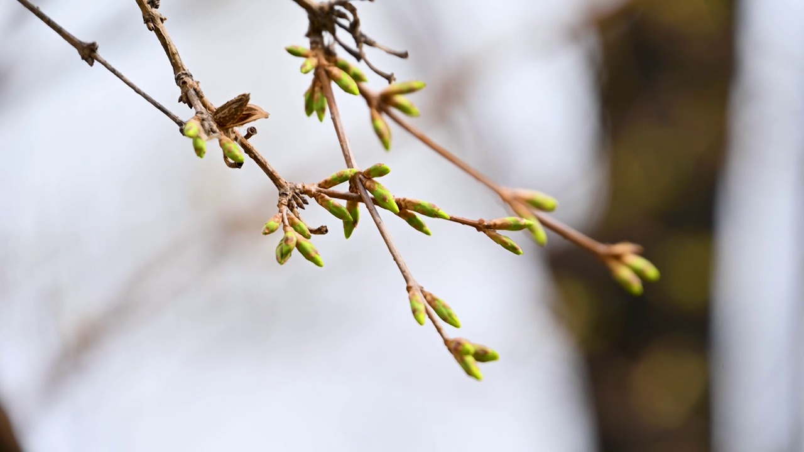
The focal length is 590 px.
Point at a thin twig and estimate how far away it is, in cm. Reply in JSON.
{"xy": [368, 199], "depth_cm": 11.1}
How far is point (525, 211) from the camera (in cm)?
11.7
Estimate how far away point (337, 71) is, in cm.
11.0
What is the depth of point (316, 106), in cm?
11.1
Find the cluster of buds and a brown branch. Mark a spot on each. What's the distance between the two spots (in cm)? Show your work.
Cluster of buds: at (333, 73), depth ≈ 10.9 cm
Brown branch: at (495, 188), depth ≈ 11.8 cm
Offset across the image ≈ 3.8 cm
Depth offset = 11.8 - 10.9 = 0.9 cm
Distance = √(offset across the image² + depth offset²) = √(3.8² + 0.9²) = 3.9 cm
